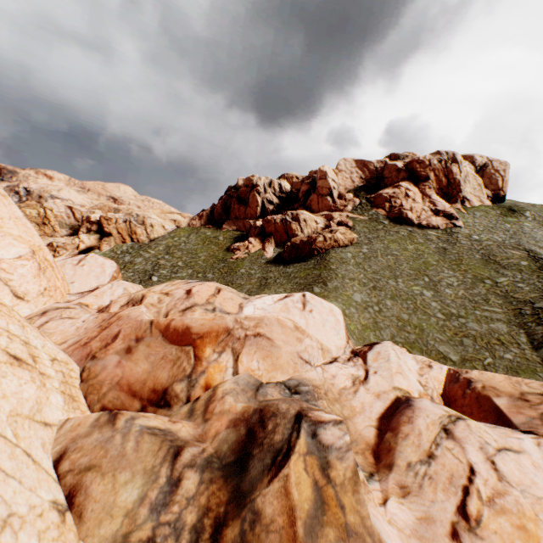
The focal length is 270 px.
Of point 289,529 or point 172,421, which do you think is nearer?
point 289,529

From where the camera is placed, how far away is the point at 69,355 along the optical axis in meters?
9.32

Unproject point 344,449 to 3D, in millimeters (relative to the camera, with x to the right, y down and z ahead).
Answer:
(1458, 3573, 5457)

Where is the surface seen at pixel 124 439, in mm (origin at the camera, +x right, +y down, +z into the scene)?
(-3077, 3503, 5676)

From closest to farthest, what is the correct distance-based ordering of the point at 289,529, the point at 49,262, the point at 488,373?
the point at 289,529, the point at 488,373, the point at 49,262

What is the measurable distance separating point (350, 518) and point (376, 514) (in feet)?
2.44

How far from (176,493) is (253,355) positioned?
14.0 ft

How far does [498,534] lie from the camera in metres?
5.09

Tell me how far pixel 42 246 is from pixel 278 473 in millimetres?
17341

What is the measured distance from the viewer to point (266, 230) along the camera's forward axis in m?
48.2

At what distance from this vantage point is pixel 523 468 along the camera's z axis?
6164 mm

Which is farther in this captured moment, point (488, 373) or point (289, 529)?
point (488, 373)

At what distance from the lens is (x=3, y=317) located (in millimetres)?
7344

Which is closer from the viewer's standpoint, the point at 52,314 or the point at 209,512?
the point at 209,512

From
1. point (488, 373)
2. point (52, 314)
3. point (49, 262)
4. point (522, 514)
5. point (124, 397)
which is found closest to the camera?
point (522, 514)

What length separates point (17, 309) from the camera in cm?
1207

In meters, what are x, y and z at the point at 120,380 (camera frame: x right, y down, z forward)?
(-4.46, 3.21, 7.99)

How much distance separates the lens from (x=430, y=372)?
17.2 metres

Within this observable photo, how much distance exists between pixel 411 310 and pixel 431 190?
107 feet

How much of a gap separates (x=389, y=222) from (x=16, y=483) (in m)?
51.0

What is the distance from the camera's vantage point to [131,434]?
575cm

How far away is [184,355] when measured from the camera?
8047mm

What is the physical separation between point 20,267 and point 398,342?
93.7 feet
